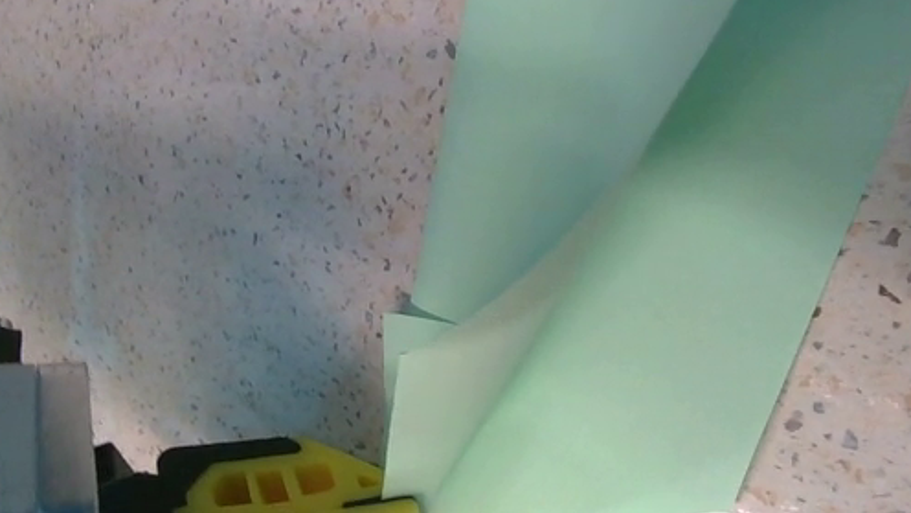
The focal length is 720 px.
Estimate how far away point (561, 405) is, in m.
0.176
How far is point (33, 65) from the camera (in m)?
0.333
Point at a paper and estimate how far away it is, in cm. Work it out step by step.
Location: (618, 409)
Opposite edges: (443, 156), (814, 302)
Span in pixels = √((814 - 443)² + (302 - 156)²) = 399 px
Physical span ≈ 9.2 cm
Distance from the camera = focal length × physical span / span in pixels = 720 × 9.2 / 399 = 16.6 cm
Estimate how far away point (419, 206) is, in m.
0.195
